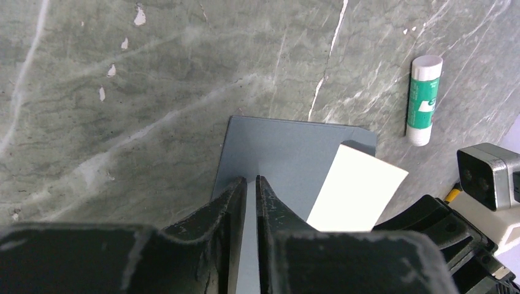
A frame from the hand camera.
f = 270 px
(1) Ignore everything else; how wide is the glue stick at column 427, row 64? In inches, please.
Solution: 0.8 inches
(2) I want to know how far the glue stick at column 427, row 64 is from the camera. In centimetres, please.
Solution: 19.6 centimetres
